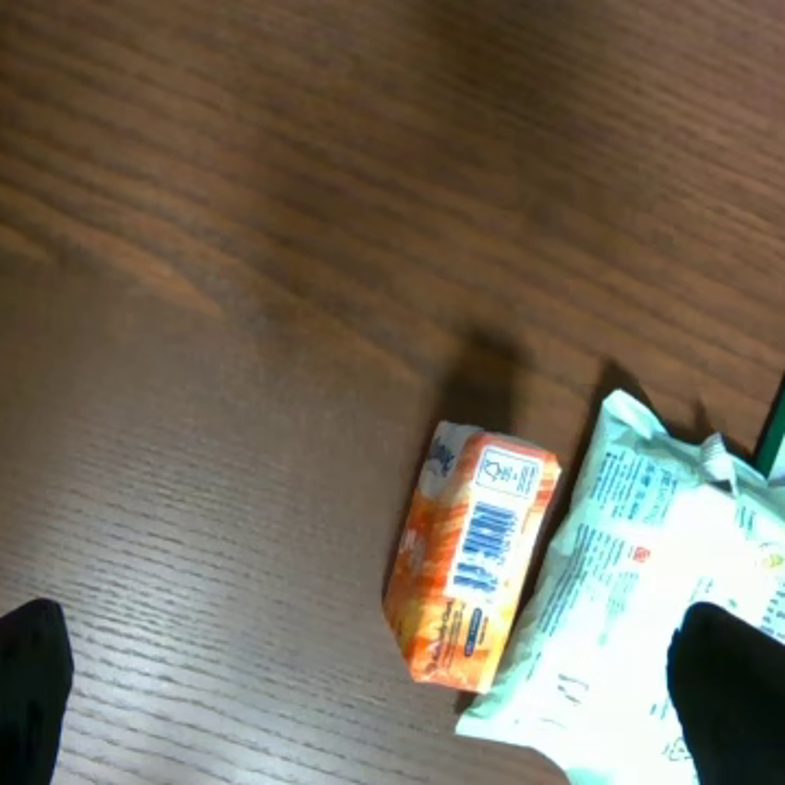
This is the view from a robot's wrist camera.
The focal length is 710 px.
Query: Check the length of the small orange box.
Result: ~74 mm
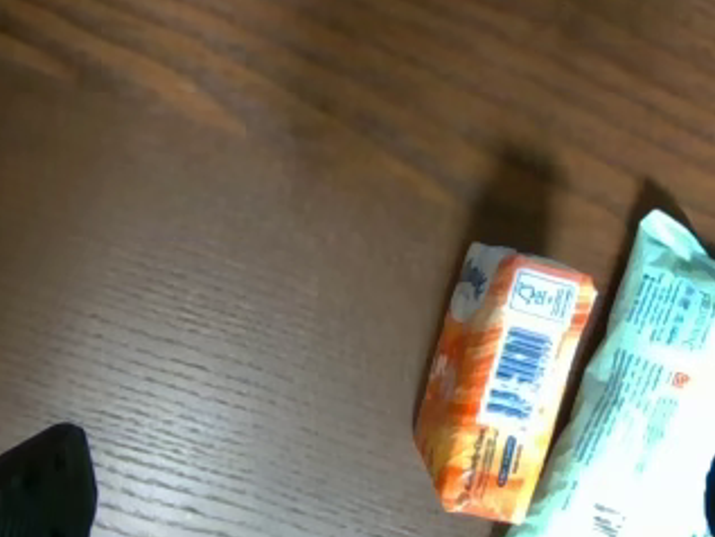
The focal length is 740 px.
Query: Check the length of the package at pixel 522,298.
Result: ~74 mm
